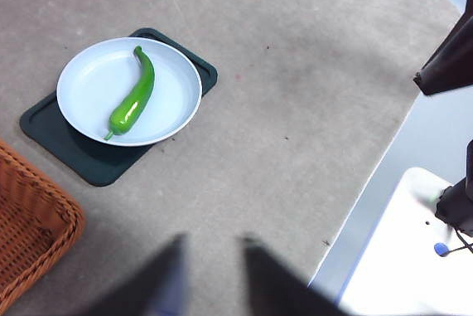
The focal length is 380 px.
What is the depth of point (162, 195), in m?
0.488
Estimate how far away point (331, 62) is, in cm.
64.3
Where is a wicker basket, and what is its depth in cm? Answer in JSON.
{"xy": [6, 232], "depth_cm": 43.5}
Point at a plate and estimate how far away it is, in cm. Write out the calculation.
Position in the image: (102, 75)
Endpoints: (57, 92), (200, 92)
Size in pixels = 200 - 57 = 143 px
Real size: about 20.0 cm
Depth = focal length * real size / size in pixels = 380 * 20.0 / 143 = 53.1 cm
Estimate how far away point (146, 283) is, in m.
0.093
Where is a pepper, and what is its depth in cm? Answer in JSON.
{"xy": [126, 114], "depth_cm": 51.4}
